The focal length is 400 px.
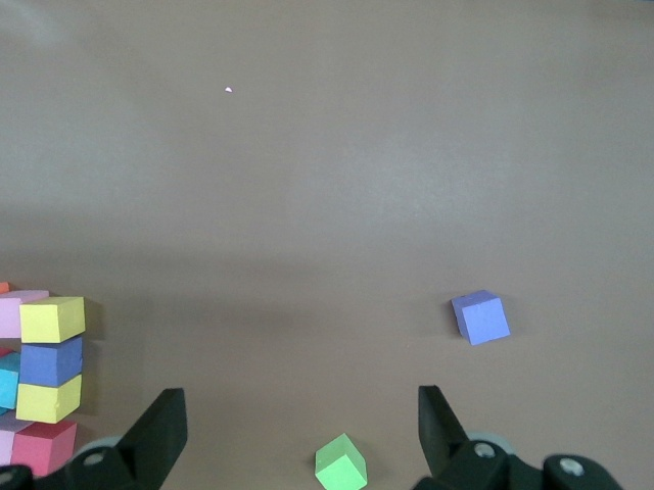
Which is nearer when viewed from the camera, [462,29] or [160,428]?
[160,428]

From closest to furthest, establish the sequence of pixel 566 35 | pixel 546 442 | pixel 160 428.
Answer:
pixel 160 428 → pixel 566 35 → pixel 546 442

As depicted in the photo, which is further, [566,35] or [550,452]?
[550,452]

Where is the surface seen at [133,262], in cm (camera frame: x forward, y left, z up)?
(65.1, 32.5, -2.7)

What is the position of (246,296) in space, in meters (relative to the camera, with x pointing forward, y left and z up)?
(0.649, 0.136, -0.082)

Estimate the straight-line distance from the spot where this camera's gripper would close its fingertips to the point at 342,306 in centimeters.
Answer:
48.3

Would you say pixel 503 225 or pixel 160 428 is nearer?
pixel 160 428

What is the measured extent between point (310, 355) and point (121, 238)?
367 mm

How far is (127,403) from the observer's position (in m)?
0.67

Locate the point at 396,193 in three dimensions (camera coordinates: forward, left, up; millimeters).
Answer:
(626, -107, 84)

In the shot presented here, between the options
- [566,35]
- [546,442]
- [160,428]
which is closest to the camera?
[160,428]

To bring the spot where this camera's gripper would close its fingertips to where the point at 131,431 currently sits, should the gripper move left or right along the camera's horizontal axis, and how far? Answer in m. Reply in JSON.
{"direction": "left", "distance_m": 0.047}

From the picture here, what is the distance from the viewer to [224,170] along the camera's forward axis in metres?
0.63

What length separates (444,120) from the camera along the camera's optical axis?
2.013ft

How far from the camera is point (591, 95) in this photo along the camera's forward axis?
0.60 metres

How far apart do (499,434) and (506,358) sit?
0.13 meters

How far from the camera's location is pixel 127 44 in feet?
2.04

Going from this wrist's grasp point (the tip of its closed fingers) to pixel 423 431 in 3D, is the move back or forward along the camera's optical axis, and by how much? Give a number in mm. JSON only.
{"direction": "back", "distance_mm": 23}

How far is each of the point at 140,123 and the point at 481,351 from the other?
0.67 m

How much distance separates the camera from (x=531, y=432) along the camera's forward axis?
2.135ft

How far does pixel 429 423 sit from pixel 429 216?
0.52 meters

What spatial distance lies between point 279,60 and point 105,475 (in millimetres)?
624

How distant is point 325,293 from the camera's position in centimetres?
64.4

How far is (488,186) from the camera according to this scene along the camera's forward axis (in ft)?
2.03

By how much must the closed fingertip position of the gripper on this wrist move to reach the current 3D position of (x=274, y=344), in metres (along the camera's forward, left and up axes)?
(0.490, 0.080, -0.102)

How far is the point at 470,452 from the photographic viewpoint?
0.337ft

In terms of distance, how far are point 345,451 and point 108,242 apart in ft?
1.68
